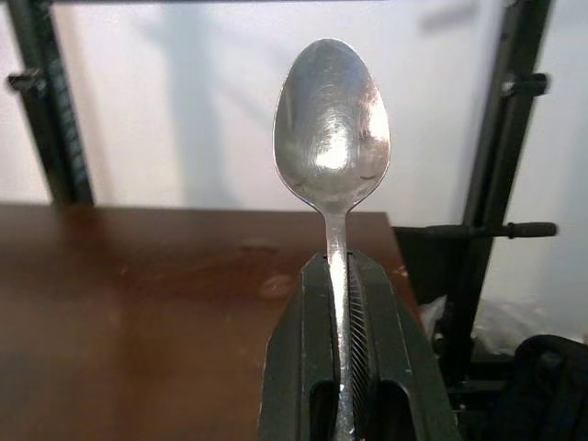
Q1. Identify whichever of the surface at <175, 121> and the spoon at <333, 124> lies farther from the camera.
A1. the surface at <175, 121>

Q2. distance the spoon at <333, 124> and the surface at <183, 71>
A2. 30.0 inches

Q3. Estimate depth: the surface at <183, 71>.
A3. 31.0 inches

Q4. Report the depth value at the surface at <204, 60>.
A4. 30.5 inches

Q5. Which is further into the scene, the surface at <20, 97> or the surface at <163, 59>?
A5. the surface at <163, 59>

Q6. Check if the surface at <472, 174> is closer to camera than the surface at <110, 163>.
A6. yes

